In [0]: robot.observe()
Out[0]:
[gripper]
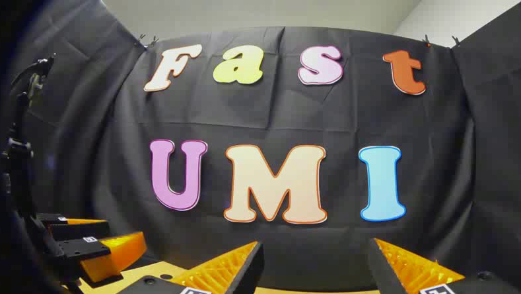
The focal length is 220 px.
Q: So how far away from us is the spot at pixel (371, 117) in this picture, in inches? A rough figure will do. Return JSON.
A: {"answer_in": 29}
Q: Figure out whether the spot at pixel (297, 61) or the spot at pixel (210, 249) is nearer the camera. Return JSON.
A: {"answer": "spot at pixel (210, 249)"}
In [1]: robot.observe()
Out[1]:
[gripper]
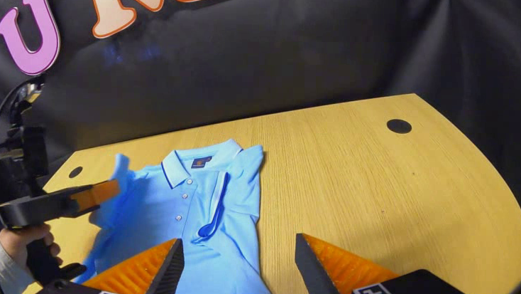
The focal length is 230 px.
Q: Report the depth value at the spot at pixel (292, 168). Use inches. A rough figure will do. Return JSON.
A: {"answer_in": 15}
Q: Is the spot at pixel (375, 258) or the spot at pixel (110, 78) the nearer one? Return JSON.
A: {"answer": "spot at pixel (375, 258)"}
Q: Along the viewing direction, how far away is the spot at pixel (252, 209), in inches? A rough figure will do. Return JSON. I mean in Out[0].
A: {"answer_in": 28}
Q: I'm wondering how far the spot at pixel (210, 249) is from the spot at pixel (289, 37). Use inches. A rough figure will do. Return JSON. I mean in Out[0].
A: {"answer_in": 45}
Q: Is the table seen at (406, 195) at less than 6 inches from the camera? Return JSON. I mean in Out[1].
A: {"answer": false}
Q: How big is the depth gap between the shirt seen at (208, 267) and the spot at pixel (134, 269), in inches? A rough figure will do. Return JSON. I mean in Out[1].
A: {"answer_in": 6}
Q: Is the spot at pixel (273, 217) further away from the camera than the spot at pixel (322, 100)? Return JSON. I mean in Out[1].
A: {"answer": false}
